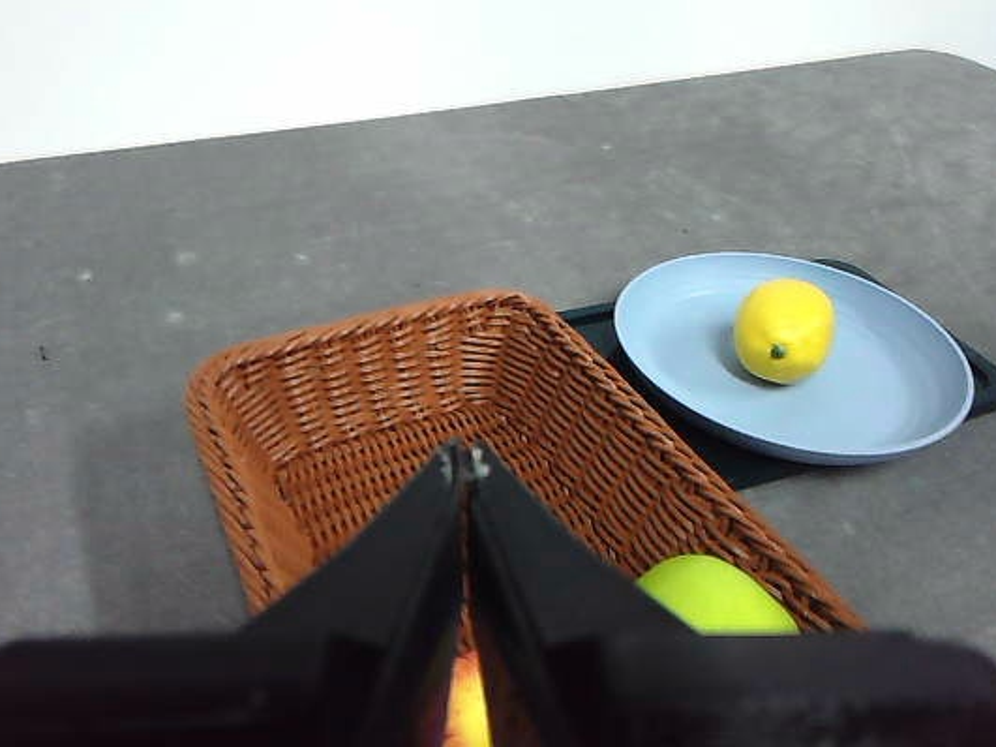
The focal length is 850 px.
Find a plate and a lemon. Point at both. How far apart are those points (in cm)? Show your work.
Plate: pixel (875, 393), depth ≈ 50.8 cm
Lemon: pixel (783, 329), depth ≈ 48.2 cm
Difference in the image plane ≈ 7.5 cm
Depth difference = 50.8 - 48.2 = 2.6 cm
Straight-line distance = sqrt(difference in the image plane^2 + depth difference^2) = sqrt(7.5^2 + 2.6^2) = 7.9 cm
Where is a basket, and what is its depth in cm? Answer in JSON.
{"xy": [355, 408], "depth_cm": 44.9}
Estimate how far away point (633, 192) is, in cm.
72.0
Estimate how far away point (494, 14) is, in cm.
82.0
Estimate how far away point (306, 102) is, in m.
0.790
